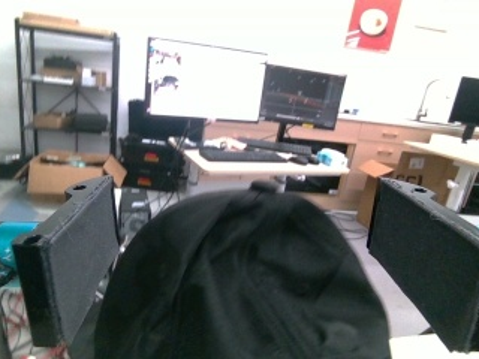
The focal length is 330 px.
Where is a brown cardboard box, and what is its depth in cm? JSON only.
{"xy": [60, 168], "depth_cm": 219.3}
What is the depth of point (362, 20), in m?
2.98
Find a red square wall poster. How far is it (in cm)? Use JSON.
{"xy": [364, 27], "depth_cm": 299.5}
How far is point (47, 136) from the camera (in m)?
2.86
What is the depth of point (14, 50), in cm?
261.3
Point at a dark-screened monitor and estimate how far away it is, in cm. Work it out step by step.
Pixel: (303, 93)
Endpoints: (298, 123), (306, 70)
Size in the image = √((306 − 298)² + (123 − 70)²) = 54 px
Physical size ≈ 29.1 cm
Distance from the camera = focal length × physical size / size in the image = 330 × 29.1 / 54 = 177.8 cm
